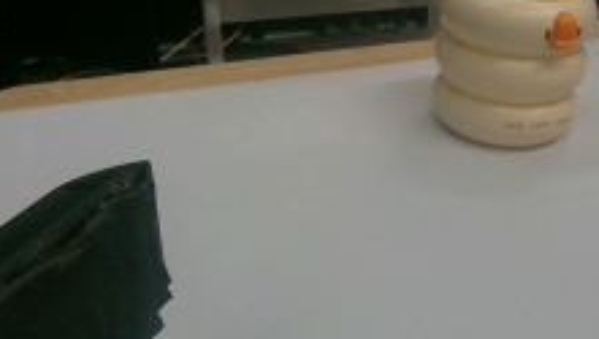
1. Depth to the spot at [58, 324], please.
That's 7cm.
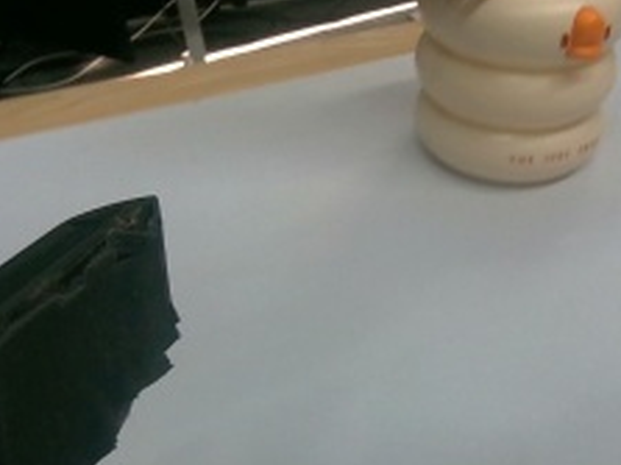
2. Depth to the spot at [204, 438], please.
That's 21cm.
